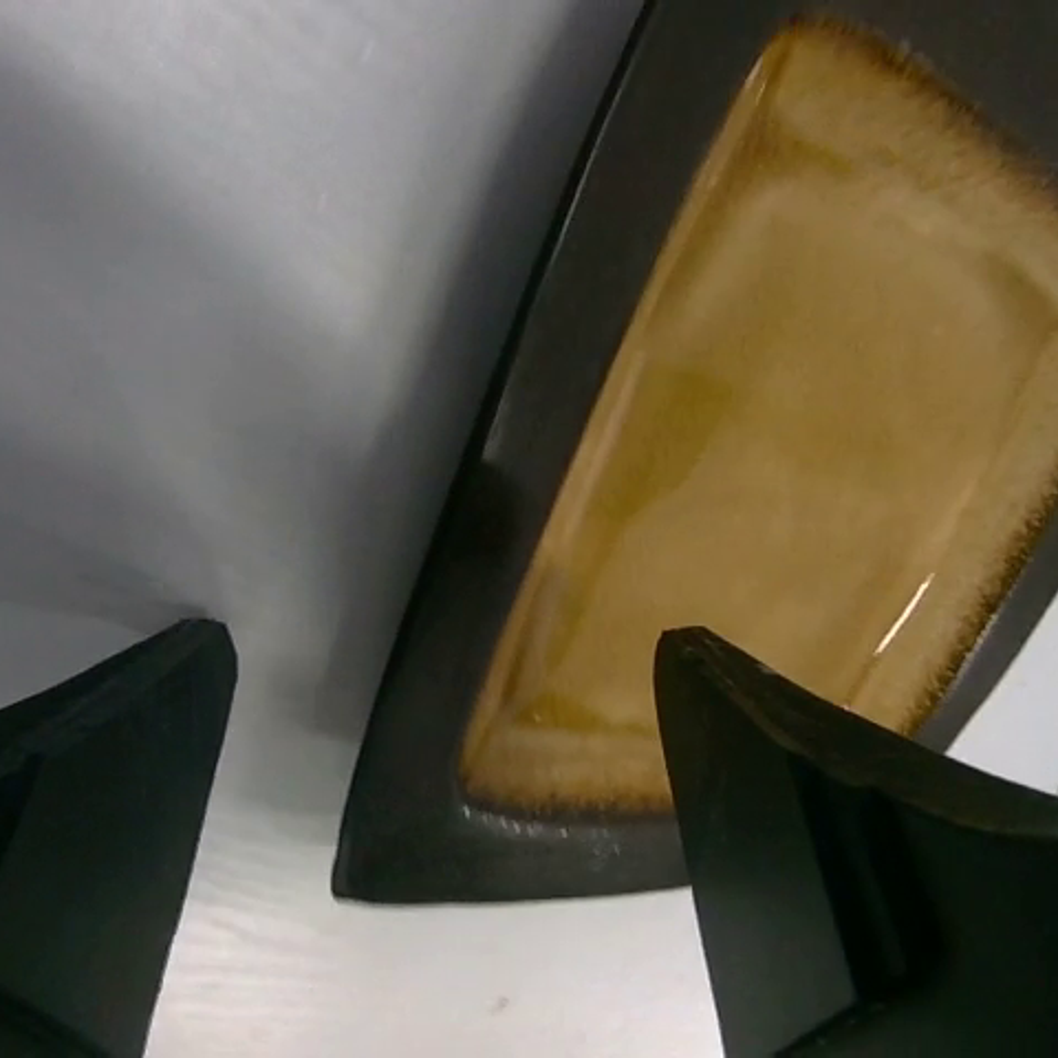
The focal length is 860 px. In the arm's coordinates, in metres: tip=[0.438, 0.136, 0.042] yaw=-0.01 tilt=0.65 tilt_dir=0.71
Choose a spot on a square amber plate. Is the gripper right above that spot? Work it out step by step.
Square amber plate: pixel (840, 373)
Where the gripper would land: (438, 639)
Gap right in the image ≈ 0.101 m
Gap up in the image ≈ 0.032 m
Image right, in the arm's axes = (cos(yaw), sin(yaw)) = (cos(-0.01), sin(-0.01)) = (1.000, -0.010)
Image up, in the arm's axes = (-sin(yaw), cos(yaw)) = (0.010, 1.000)
Move = gap right * image right + gap up * image up = 0.101 * (1.000, -0.010) + 0.032 * (0.010, 1.000) = (0.101, 0.031) m
New position = tip + move = (0.438, 0.136) + (0.101, 0.031) = (0.539, 0.167) m
Distance to move = sqrt(0.101^2 + 0.031^2) = 0.106 m
Lined up (within 0.02 m)? 0.106 >= 0.02, so no
